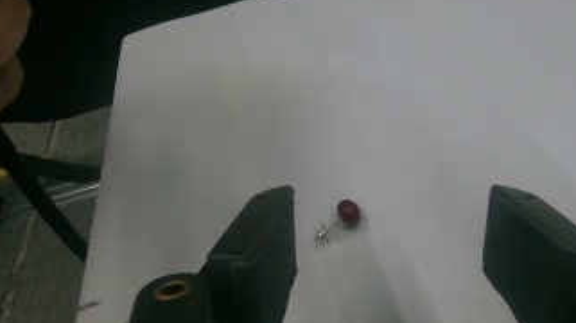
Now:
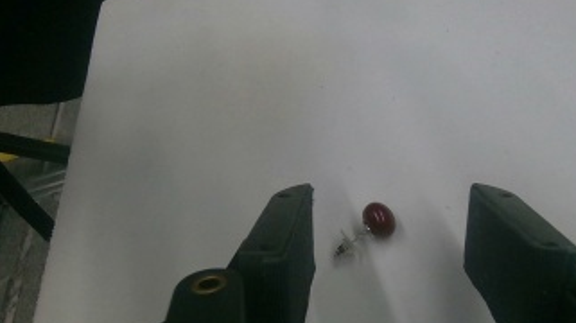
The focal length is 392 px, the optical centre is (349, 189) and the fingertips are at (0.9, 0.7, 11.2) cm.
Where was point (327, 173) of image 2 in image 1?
[316, 177]
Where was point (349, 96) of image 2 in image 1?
[334, 117]
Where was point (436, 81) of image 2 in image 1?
[406, 105]
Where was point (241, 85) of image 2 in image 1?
[244, 109]
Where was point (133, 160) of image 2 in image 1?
[156, 170]
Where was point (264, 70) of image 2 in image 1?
[263, 97]
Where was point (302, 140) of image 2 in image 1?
[295, 152]
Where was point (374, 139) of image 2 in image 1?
[352, 151]
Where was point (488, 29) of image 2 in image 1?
[450, 65]
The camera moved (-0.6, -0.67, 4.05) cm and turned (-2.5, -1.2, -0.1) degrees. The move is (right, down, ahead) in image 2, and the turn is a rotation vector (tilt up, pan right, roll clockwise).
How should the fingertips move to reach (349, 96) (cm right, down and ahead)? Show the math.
In image 1: (334, 117)
Lens distortion: small
Corrected for the turn = (334, 117) rotated by (2.5, 1.2, 0.1) degrees = (342, 99)
Parallax in x = 342 - 349 = -7 px, too small to triangulate
Depth: about 16.2 cm
Right of the camera = (x - centre x) * depth / focal length = (349 - 349) * 16.2 / 392 = 0.0 cm
Down from the camera = (y - centre y) * depth / focal length = (96 - 189) * 16.2 / 392 = -3.8 cm
From the fingertips = (right, down, depth) - fingertips = (0.0, -3.8, 16.2) - (0.9, 0.7, 11.2) = (-0.9, -4.5, 5.0) cm
Would the fingertips close on that exact spot? no
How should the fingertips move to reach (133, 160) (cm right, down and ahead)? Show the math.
In image 1: (156, 170)
Lens distortion: small
Corrected for the turn = (156, 170) rotated by (2.5, 1.2, 0.1) degrees = (166, 153)
Parallax in x = 166 - 133 = 33 px
Pixels from centre = 166 - 349 = -183 px
Depth = (focal length * move right - pixels from centre * move ahead) / parallax = (392 * (-0.6) - (-183) * 4.05) / 33 = (-235.2 - (-741.15)) / 33 = 505.95 / 33 = 15.3 cm
Right of the camera = (x - centre x) * depth / focal length = (133 - 349) * 15.3 / 392 = -8.4 cm
Down from the camera = (y - centre y) * depth / focal length = (160 - 189) * 15.3 / 392 = -1.1 cm
From the fingertips = (right, down, depth) - fingertips = (-8.4, -1.1, 15.3) - (0.9, 0.7, 11.2) = (-9.3, -1.8, 4.1) cm
Would the fingertips close on that exact spot? no
